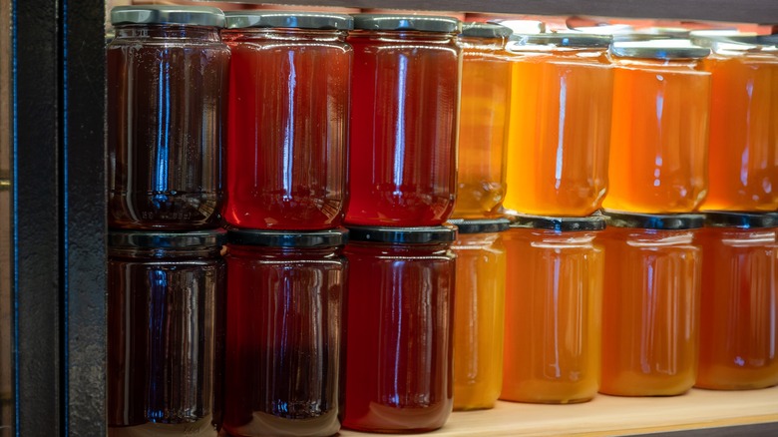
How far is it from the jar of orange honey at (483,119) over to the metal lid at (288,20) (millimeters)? roughly 198 mm
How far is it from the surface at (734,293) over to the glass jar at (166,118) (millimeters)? roughly 525 mm
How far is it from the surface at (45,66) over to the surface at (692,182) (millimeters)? roughly 571 mm
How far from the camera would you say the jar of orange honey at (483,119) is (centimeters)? roughly 134.4 cm
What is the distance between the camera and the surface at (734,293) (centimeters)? roughly 145.6 cm
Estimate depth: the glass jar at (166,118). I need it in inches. roughly 47.6 in
